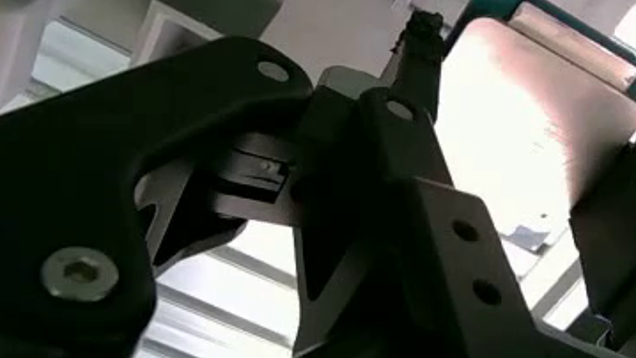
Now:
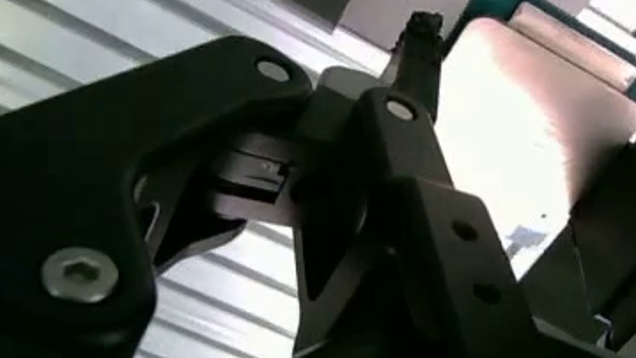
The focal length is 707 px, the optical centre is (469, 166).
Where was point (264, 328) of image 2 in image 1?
out of view
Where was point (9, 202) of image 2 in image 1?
on the gripper
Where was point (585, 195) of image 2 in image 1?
on the gripper
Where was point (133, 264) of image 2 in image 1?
on the gripper
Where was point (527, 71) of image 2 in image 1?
moved
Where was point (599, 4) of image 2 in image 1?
hidden
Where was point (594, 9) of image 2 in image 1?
hidden
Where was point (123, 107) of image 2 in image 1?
on the gripper
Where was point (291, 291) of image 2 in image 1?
out of view
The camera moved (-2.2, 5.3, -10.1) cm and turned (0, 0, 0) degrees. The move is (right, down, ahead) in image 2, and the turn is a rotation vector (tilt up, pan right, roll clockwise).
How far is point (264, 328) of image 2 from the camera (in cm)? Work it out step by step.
In image 1: out of view, so can't triangulate
Depth ≈ 51.6 cm
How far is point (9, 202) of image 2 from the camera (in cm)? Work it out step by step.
In image 1: it moves with the camera, so can't triangulate
Depth ≈ 6.6 cm
